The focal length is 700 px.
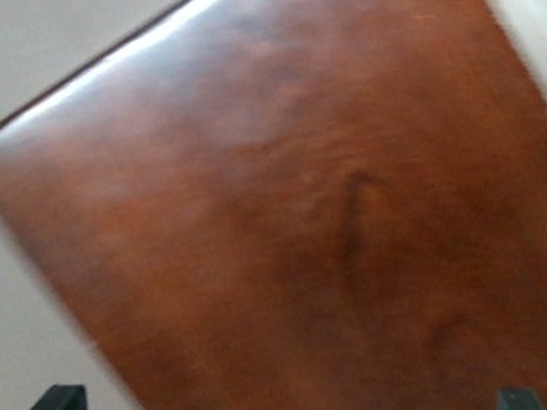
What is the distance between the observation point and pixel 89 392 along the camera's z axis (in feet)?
1.951

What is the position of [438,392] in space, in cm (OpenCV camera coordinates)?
(8.6, 9.7, 36.2)

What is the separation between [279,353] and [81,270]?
0.106 meters

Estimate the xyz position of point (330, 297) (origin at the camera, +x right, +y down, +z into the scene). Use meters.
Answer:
(0.029, 0.046, 0.351)

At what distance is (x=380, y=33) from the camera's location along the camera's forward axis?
32.3cm

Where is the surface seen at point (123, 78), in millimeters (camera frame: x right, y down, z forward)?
(-70, -60, 331)

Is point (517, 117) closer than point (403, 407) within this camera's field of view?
Yes

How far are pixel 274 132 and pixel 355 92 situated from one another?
43mm

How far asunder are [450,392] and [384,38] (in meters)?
0.185

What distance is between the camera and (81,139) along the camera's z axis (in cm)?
33.7

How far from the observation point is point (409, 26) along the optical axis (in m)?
0.321

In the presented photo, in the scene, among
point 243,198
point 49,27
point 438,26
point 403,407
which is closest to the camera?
point 438,26

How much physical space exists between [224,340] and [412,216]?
0.113m

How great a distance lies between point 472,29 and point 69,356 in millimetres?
425

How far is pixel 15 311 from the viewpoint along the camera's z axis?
580 millimetres

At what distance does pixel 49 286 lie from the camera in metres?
0.354

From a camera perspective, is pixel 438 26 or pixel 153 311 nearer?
pixel 438 26

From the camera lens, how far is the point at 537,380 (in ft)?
1.184

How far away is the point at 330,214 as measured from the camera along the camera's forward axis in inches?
13.48

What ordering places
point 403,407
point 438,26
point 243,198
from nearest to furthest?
point 438,26 → point 243,198 → point 403,407

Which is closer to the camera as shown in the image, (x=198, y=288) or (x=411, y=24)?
(x=411, y=24)

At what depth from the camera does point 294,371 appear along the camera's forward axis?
360 mm

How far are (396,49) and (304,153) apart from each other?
0.066 m
